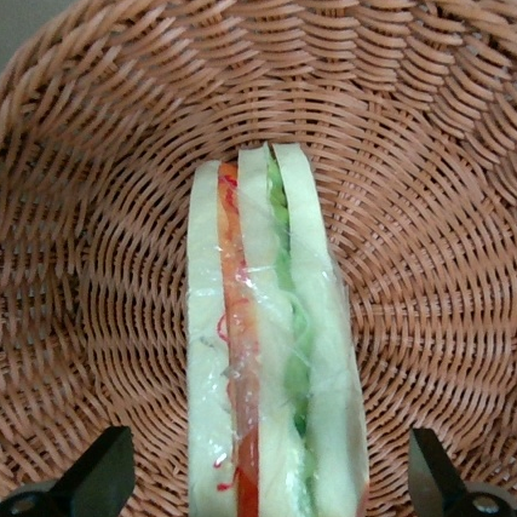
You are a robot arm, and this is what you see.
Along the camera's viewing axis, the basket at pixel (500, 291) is 8.3 in out.
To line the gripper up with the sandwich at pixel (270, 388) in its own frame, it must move 1.1 in up.
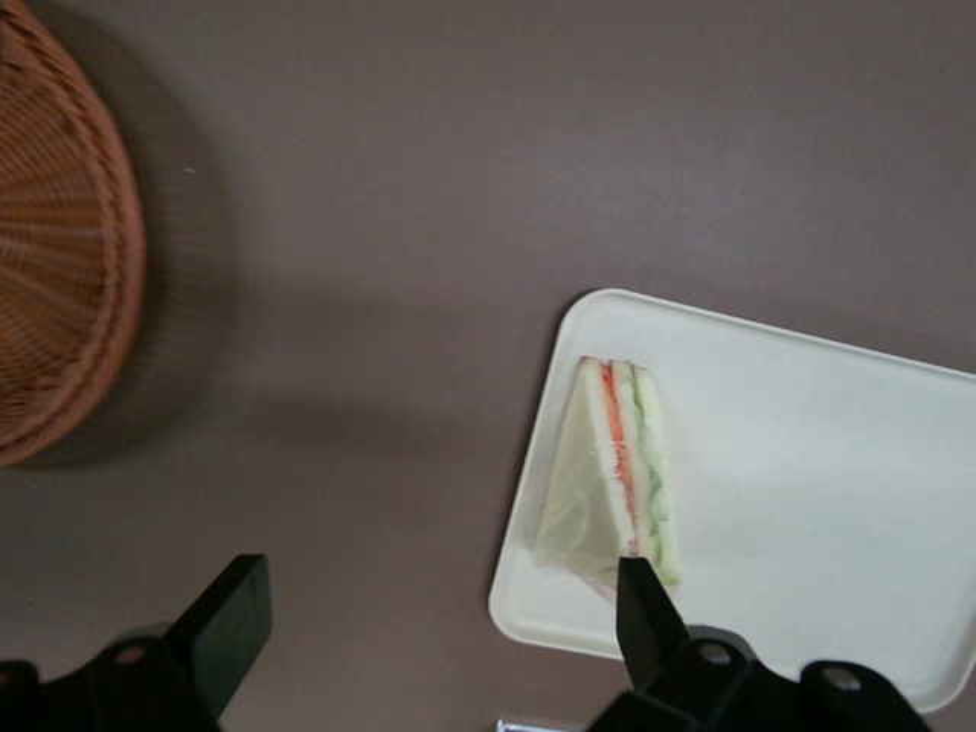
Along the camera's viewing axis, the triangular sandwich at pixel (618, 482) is 13.5 in out.
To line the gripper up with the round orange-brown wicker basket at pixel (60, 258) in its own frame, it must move 3.5 in up.
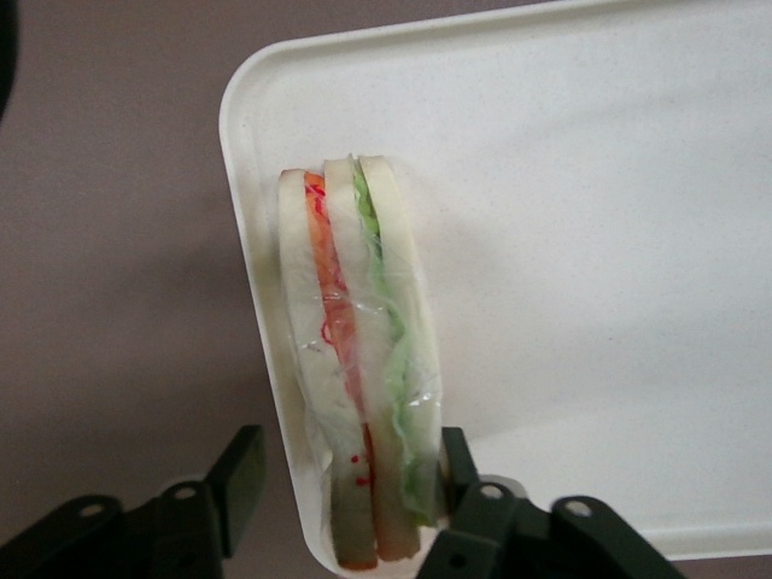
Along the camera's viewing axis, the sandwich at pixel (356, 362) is 5.7 in out.
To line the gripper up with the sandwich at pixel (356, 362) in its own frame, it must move 1.3 in up.
